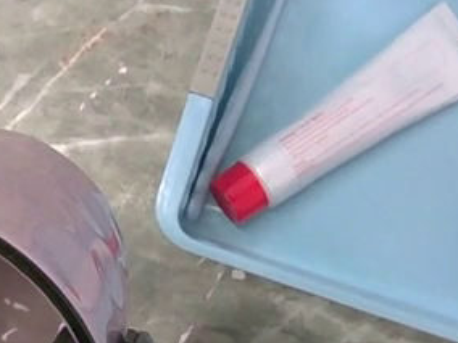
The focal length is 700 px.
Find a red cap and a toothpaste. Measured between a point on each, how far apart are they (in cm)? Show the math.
Red cap: at (237, 185), depth ≈ 35.2 cm
Toothpaste: at (431, 68), depth ≈ 36.5 cm
Offset in the image plane ≈ 12.1 cm
Depth offset = 36.5 - 35.2 = 1.3 cm
Straight-line distance = √(offset in the image plane² + depth offset²) = √(12.1² + 1.3²) = 12.2 cm
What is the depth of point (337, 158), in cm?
35.8
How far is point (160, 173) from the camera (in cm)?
38.3
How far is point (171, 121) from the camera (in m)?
0.38
